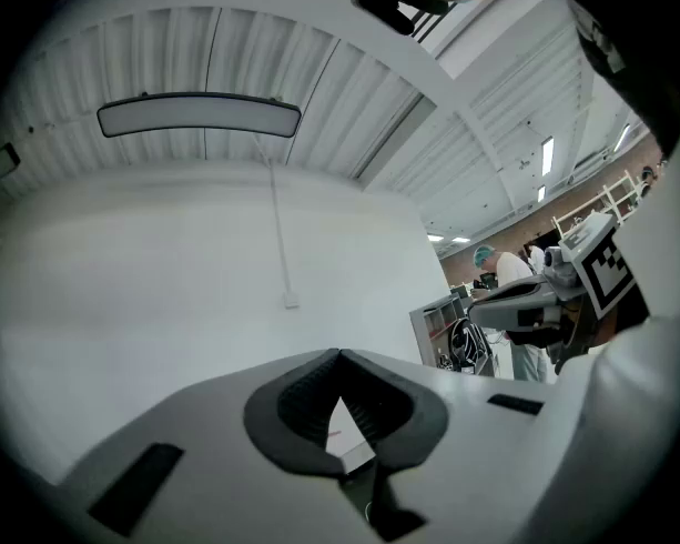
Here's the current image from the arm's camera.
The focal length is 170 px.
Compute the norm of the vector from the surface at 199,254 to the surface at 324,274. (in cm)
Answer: Estimated: 81.2 centimetres.
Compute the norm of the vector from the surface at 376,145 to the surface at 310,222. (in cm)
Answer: Estimated: 105.4 centimetres.
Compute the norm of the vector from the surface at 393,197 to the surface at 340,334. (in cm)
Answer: Estimated: 180.7 centimetres.
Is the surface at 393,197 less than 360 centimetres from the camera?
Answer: yes
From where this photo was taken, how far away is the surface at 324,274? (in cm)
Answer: Its depth is about 115.9 centimetres.
